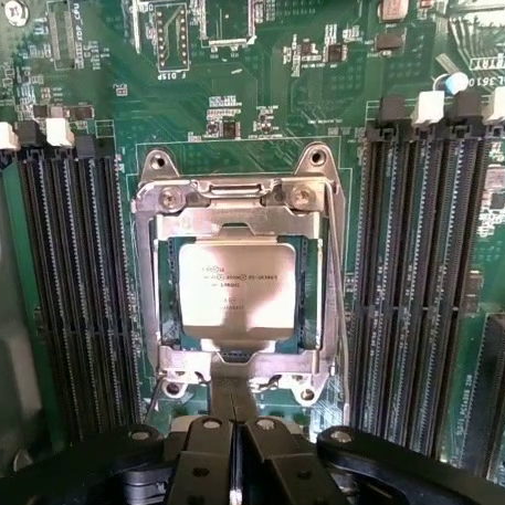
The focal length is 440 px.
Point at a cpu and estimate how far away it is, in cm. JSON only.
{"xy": [238, 288], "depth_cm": 16.0}
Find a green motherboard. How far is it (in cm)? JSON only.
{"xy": [281, 101], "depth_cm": 14.5}
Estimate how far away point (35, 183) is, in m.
0.164
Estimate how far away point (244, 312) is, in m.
0.162
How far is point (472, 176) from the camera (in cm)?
14.0
